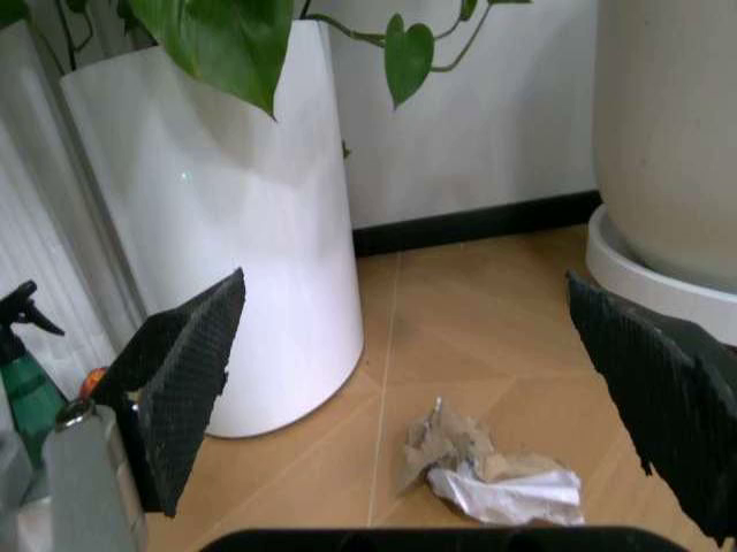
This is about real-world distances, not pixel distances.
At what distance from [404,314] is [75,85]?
58.4 cm

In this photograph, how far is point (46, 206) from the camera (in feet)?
1.986

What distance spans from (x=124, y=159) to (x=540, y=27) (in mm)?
830

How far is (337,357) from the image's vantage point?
613 mm

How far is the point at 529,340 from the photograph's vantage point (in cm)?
63.0

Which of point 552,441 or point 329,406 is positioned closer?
point 552,441

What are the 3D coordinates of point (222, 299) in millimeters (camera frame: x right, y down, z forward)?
(-39, 4, 102)

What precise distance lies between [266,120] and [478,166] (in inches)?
24.48

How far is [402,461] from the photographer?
499mm

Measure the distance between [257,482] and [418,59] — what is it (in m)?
0.460

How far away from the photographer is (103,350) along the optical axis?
0.694 meters

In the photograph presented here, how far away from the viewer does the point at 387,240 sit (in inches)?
39.70

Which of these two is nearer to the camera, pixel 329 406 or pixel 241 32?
pixel 241 32

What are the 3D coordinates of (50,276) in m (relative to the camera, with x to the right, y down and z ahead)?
(-0.528, -0.004, 0.621)

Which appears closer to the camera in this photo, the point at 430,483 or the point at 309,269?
the point at 430,483

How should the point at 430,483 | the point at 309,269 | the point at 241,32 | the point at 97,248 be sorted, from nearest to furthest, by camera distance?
the point at 241,32 < the point at 430,483 < the point at 309,269 < the point at 97,248

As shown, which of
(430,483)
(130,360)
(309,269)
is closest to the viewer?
(130,360)

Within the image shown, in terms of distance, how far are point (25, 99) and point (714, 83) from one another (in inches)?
36.80

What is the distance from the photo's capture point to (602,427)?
479mm

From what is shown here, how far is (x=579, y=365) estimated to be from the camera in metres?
0.567

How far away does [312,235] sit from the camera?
53.9 centimetres

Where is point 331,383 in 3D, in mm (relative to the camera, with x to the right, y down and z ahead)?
(-55, 126, 607)
